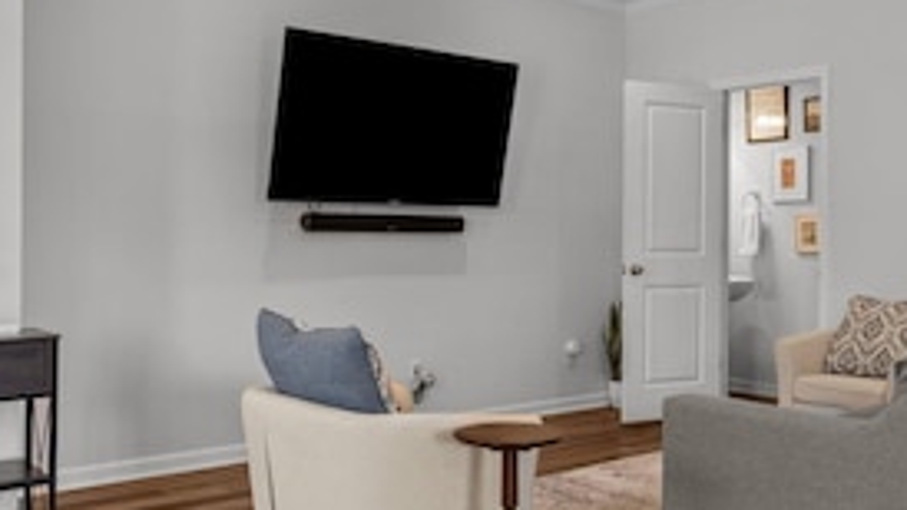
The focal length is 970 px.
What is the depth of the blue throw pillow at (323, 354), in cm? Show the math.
Opposite edges: (258, 349), (384, 376)
Actual span ≈ 35.6 cm
Span in the image = √((384 − 258)² + (376 − 349)²) = 129 px
Depth = focal length × actual span ÷ span in the image = 970 × 35.6 ÷ 129 = 267.7 cm
